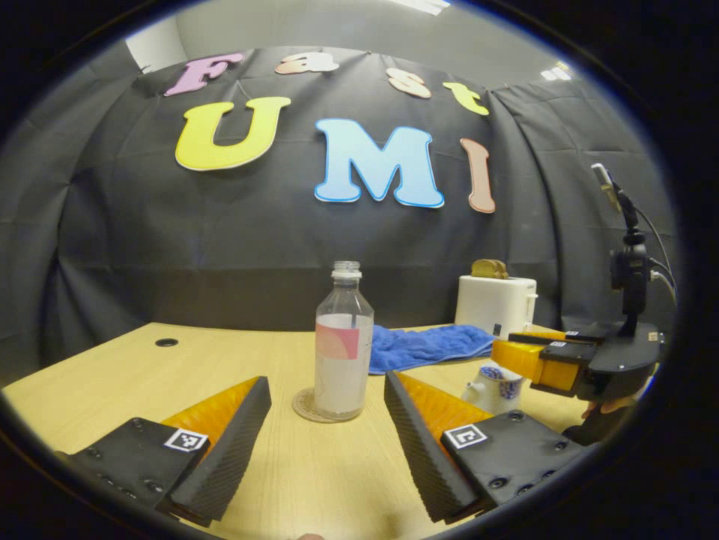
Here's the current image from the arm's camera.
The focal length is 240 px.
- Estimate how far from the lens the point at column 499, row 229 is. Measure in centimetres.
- About 74 centimetres.
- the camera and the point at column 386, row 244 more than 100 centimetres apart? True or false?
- False.
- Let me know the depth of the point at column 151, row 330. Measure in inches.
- About 17 inches.
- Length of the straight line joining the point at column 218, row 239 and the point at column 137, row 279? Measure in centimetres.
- About 29 centimetres.
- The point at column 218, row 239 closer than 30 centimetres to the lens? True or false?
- False.
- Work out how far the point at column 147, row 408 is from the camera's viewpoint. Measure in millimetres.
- About 166 millimetres.
